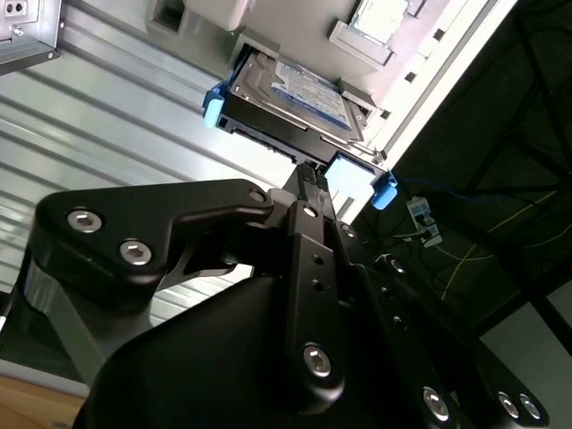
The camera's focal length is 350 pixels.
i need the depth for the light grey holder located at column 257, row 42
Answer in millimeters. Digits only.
271
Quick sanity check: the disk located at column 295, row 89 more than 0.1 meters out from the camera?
Yes
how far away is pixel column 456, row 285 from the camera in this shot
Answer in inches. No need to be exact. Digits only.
61
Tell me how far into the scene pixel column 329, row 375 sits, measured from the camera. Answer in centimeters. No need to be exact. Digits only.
6
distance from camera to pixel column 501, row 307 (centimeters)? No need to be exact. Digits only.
160
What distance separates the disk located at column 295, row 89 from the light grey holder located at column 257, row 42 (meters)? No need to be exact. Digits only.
0.06
